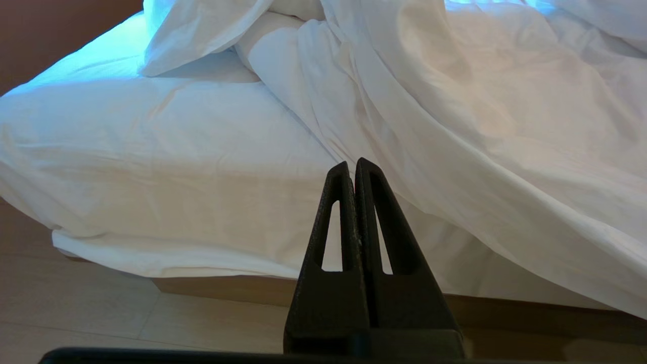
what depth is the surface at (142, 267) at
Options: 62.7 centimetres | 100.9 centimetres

62.7 centimetres

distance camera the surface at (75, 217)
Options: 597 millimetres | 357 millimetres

597 millimetres

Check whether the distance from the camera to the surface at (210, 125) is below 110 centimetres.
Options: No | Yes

Yes

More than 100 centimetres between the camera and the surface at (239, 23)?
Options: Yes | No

No

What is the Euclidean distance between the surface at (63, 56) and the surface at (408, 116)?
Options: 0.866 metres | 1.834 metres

1.834 metres

